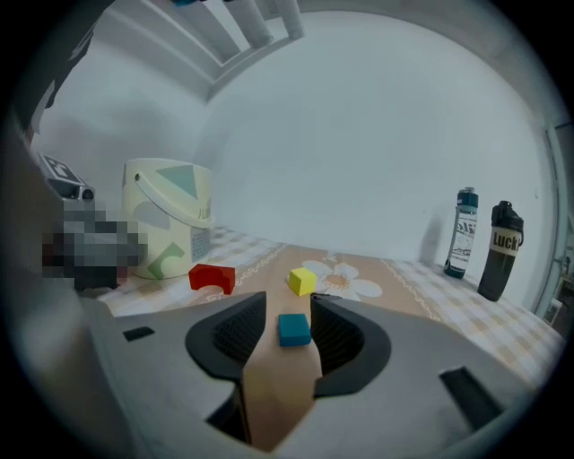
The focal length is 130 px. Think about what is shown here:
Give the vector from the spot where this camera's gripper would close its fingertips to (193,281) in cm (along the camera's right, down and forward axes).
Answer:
(-12.8, 2.5, 5.6)

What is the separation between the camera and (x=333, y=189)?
0.420 metres

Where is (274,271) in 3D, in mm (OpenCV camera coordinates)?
(-26, 89, 264)

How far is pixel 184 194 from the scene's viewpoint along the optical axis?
0.179 metres

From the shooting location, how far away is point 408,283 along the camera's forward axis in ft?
0.742

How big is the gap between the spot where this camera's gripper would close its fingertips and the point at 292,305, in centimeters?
8.4

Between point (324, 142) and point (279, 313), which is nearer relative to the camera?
point (279, 313)

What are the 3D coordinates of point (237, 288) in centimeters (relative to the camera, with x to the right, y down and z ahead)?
(-7.8, 9.5, 19.2)

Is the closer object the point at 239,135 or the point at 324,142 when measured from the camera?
the point at 324,142

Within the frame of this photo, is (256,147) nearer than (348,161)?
No

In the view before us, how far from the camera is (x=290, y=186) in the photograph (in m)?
0.459

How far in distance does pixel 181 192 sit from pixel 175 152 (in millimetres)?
571

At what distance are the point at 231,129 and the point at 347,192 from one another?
0.560 meters

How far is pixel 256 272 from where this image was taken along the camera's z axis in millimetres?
252

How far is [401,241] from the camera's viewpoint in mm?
374

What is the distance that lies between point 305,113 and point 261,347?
0.628 meters

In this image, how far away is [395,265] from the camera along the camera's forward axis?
0.328 metres

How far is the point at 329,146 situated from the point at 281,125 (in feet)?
0.670

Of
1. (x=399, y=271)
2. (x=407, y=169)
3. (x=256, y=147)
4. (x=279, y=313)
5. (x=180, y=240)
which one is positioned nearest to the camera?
(x=279, y=313)

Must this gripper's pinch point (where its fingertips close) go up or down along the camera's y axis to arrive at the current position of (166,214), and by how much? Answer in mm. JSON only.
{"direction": "up", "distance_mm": 71}

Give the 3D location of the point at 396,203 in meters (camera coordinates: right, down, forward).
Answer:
(0.354, -0.075, 0.369)

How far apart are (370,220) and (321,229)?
164 mm

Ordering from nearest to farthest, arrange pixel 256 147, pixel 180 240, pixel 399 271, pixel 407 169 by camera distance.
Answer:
pixel 180 240, pixel 399 271, pixel 407 169, pixel 256 147

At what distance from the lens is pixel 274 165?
1.531ft

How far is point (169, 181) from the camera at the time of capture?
0.157m

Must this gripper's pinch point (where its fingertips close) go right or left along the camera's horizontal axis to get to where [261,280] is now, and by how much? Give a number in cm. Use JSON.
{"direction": "left", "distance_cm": 3.9}

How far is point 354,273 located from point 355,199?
9.53 inches
